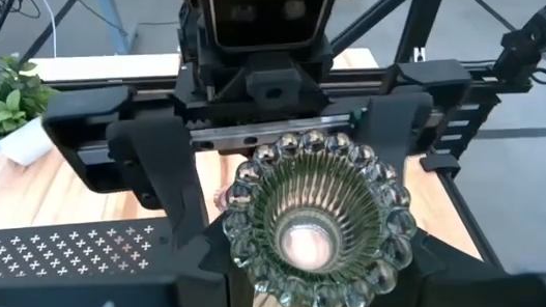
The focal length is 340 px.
- Determine the distance from the spot at x=188, y=187 to the spot at x=538, y=194. Use cm.
- 184.0 cm
- Can you tell how far the spot at x=357, y=197 is from the camera? Use cm.
- 7.9 cm
- Find the depth of the spot at x=378, y=238. Use cm.
- 7.5 cm
